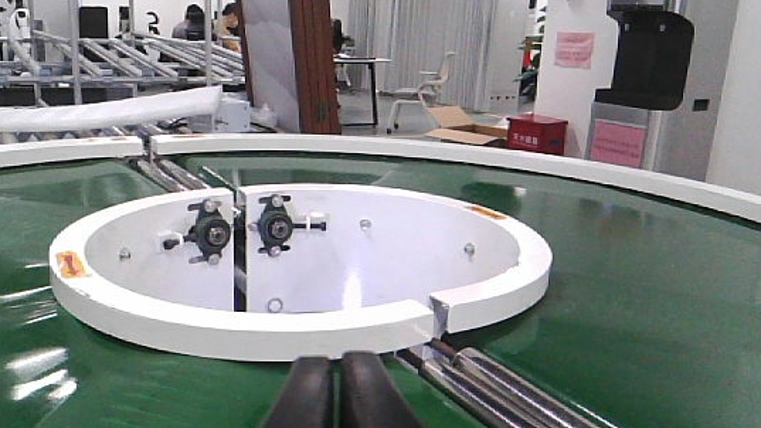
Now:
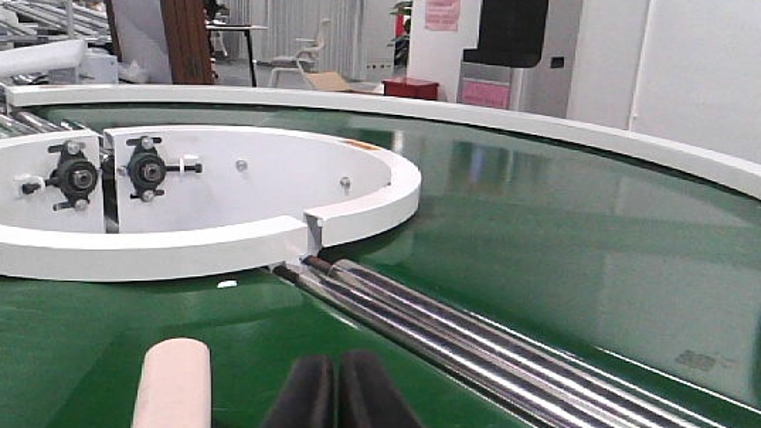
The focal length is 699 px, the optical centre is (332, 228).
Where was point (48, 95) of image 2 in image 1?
[188, 144]
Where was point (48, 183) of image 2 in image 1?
[187, 239]
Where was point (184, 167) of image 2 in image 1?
[310, 225]
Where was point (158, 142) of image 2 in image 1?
[287, 200]
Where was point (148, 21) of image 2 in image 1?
[280, 69]
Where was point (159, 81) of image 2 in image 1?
[288, 126]
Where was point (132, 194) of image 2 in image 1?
[260, 248]
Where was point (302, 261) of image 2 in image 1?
[426, 344]
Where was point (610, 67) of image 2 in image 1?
[760, 111]
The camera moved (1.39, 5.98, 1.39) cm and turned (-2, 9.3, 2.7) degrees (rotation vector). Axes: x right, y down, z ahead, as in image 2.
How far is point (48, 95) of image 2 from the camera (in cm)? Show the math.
In image 1: (188, 144)
Lens distortion: small
Without the rotation = (188, 144) rotated by (2, -9.3, -2.7) degrees = (59, 124)
Parallax in y = 124 - 95 = 29 px
Pixels from centre = 124 - 228 = -104 px
Depth = (focal length * move down - pixels from centre * move ahead) / parallax = (699 * 5.98 - (-104) * 1.39) / 29 = (4180.02 - (-144.56)) / 29 = 4324.58 / 29 = 149.1 cm
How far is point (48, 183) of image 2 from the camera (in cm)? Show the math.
In image 1: (187, 239)
Lens distortion: small
Without the rotation = (187, 239) rotated by (2, -9.3, -2.7) degrees = (64, 224)
Parallax in y = 224 - 183 = 41 px
Pixels from centre = 224 - 228 = -4 px
Depth = (focal length * move down - pixels from centre * move ahead) / parallax = (699 * 5.98 - (-4) * 1.39) / 41 = (4180.02 - (-5.56)) / 41 = 4185.58 / 41 = 102.1 cm
